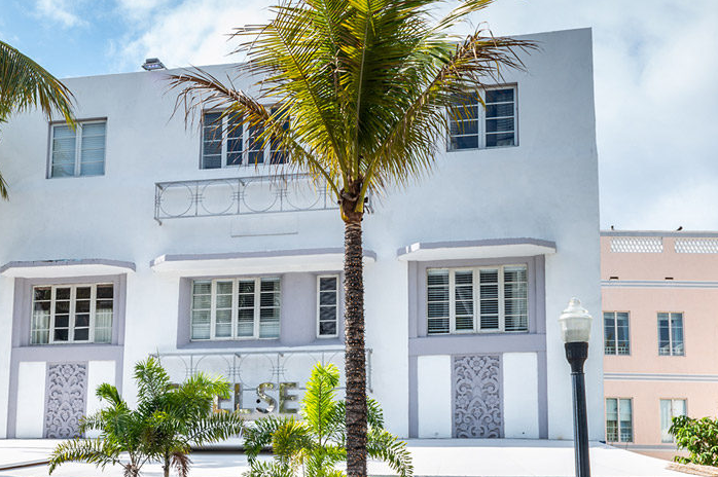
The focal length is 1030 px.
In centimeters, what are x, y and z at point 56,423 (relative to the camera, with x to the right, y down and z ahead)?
(-507, 309, 1682)

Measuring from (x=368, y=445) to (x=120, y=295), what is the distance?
6481mm

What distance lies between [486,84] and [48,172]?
300 inches

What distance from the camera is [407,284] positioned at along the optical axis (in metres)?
16.3

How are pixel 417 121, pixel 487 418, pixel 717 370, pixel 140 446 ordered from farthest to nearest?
pixel 717 370 → pixel 487 418 → pixel 140 446 → pixel 417 121

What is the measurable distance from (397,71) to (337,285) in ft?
22.9

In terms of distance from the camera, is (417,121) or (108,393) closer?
(417,121)

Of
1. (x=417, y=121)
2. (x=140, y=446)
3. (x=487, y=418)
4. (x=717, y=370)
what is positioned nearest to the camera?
(x=417, y=121)

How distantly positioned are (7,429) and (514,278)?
28.7 ft

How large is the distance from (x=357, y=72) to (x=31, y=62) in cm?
546

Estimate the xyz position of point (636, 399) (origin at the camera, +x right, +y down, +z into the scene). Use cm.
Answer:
(738, 431, 2796)

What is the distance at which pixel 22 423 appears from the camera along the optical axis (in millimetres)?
16897

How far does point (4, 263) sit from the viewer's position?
17.5 meters

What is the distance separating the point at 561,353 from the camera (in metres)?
15.6

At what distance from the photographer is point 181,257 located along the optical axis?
16.5m

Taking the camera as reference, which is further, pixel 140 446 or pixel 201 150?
pixel 201 150

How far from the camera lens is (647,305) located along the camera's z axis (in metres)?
28.0

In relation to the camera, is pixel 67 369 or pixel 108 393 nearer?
pixel 108 393

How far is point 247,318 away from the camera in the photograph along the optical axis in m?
16.8

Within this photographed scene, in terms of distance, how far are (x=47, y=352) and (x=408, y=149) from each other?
9.15m

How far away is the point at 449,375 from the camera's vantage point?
15.9 m

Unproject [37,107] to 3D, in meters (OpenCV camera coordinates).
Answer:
(-5.72, -2.34, 18.12)

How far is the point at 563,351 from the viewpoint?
15.6 meters
